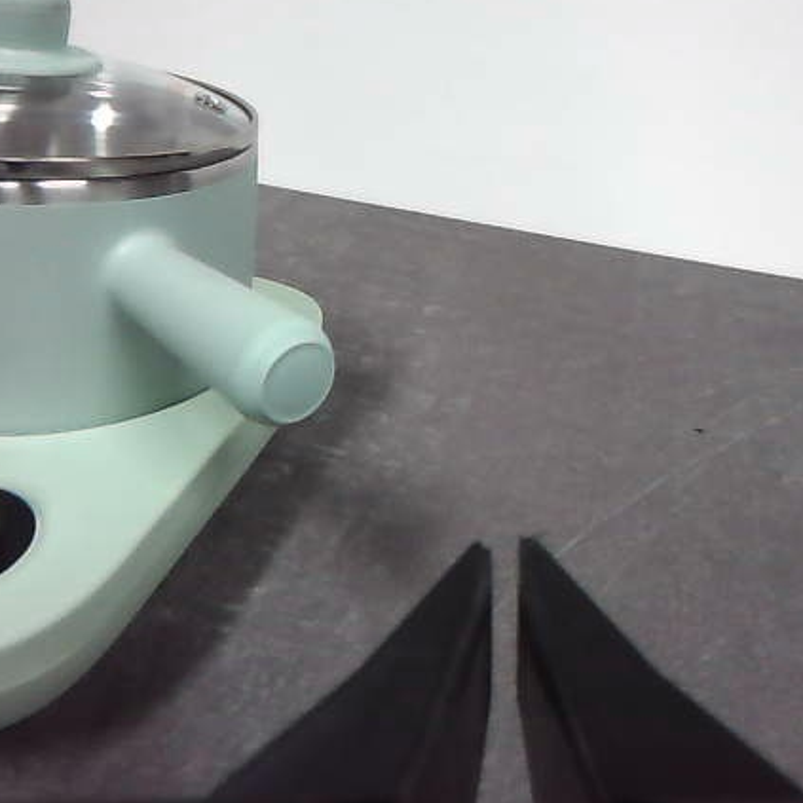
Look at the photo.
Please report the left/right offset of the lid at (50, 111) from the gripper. 14.3 centimeters left
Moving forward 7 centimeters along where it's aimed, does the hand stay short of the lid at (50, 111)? yes
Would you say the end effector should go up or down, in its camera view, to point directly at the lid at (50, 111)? up
